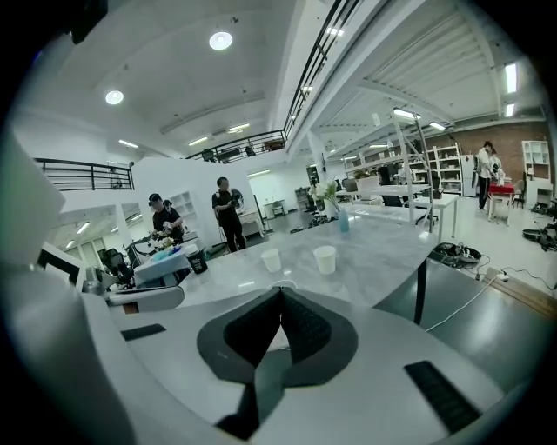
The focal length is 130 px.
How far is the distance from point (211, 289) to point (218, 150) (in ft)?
19.507

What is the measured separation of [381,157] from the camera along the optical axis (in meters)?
1.426

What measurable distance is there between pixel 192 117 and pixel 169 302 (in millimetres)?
7650

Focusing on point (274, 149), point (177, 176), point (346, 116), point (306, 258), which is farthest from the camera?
point (274, 149)

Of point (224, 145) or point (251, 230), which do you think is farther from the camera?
point (224, 145)

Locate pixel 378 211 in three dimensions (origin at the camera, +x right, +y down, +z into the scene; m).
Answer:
(1.712, -0.225, 2.022)

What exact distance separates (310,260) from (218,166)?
398.7 centimetres

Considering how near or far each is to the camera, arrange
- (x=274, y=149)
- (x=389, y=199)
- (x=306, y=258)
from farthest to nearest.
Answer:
1. (x=274, y=149)
2. (x=389, y=199)
3. (x=306, y=258)

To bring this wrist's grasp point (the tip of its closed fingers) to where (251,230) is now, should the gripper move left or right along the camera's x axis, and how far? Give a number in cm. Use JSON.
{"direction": "left", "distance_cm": 82.3}

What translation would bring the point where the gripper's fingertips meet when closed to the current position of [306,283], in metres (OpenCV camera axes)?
(0.086, 0.136, 0.283)

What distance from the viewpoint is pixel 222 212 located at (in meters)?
2.283

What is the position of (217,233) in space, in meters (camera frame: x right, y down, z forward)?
(-1.882, 0.267, 3.593)

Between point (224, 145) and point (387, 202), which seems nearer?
point (387, 202)

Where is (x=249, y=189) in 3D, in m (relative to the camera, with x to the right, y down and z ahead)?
(-0.947, -1.032, 3.705)

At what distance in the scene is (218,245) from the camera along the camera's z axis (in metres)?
3.605

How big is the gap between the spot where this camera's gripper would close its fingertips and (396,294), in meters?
0.339

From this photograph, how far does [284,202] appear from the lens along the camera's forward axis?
574.9 cm

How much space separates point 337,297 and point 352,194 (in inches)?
92.85

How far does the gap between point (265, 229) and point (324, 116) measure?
3.478 m

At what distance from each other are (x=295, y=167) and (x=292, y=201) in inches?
60.91

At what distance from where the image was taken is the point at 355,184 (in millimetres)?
2120

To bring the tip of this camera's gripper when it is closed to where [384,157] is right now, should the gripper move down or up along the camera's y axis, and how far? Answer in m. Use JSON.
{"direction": "up", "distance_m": 0.956}

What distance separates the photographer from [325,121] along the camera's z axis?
8.587ft

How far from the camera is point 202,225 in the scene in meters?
3.455

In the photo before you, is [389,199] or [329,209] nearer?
[389,199]

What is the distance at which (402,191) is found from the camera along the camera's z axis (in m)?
1.267

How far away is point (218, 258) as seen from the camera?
0.798 metres
